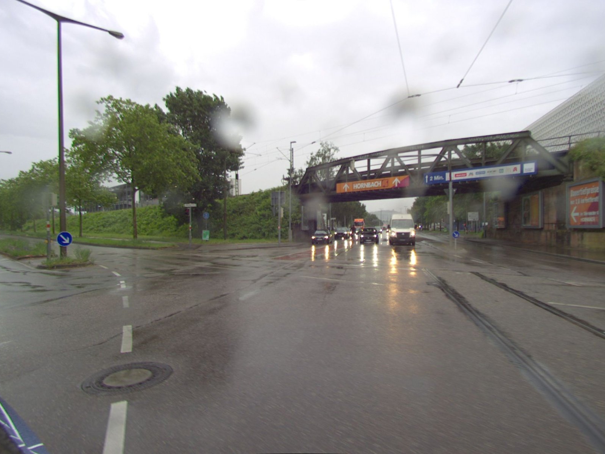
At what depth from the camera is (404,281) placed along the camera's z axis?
10.6 meters

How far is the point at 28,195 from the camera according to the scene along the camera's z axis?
186 ft

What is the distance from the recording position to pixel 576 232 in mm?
24147

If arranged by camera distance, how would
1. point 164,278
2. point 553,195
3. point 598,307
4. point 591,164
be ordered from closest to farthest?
1. point 598,307
2. point 164,278
3. point 591,164
4. point 553,195

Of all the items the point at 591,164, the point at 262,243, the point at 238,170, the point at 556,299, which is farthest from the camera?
the point at 238,170

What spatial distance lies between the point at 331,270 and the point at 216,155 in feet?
105

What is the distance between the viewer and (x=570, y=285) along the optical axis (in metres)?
9.92

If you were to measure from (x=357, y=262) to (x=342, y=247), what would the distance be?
119 feet

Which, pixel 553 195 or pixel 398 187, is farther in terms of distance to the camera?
pixel 398 187

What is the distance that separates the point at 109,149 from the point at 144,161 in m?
2.73

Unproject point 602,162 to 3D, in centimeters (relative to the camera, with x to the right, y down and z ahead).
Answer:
(1725, -361, 2163)

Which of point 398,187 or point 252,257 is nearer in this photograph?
point 252,257

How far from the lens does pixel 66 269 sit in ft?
48.7

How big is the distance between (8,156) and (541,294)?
54.1 meters

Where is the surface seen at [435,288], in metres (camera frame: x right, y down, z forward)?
(3.24, 1.47, 9.18)

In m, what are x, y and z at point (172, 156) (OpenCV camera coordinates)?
(-12.93, -6.85, 37.49)

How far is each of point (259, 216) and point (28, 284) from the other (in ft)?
102

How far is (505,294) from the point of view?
8.23 metres

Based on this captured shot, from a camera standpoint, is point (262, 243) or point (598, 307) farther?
point (262, 243)

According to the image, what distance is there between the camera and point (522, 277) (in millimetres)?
11086

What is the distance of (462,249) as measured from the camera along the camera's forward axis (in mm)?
22037

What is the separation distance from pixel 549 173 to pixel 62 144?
3006 centimetres

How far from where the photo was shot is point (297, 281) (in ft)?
36.2
